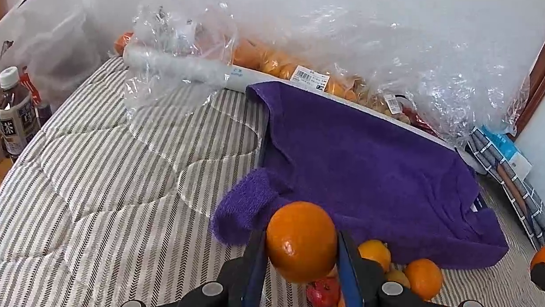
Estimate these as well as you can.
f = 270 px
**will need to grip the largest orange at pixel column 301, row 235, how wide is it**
~29mm

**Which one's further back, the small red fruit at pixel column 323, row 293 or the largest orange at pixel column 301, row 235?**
The small red fruit

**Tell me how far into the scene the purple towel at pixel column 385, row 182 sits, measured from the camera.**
~324mm

